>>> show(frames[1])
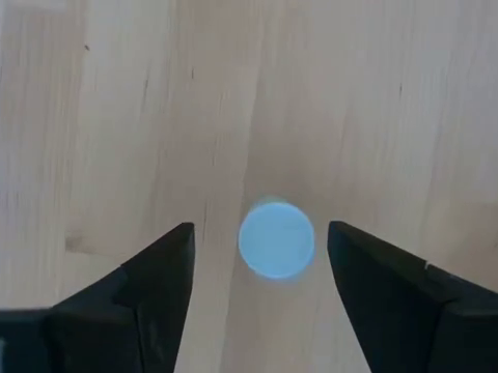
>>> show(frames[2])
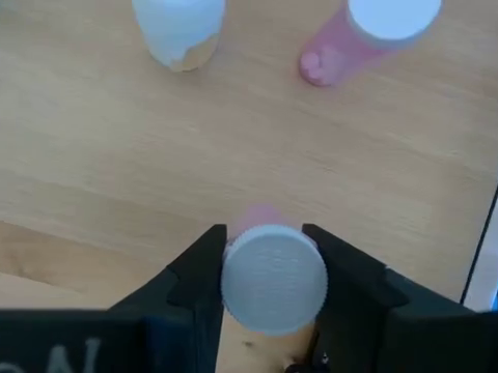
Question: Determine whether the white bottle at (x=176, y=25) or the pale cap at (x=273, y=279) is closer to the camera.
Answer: pale cap

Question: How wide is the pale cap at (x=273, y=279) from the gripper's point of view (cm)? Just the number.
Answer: 2.5

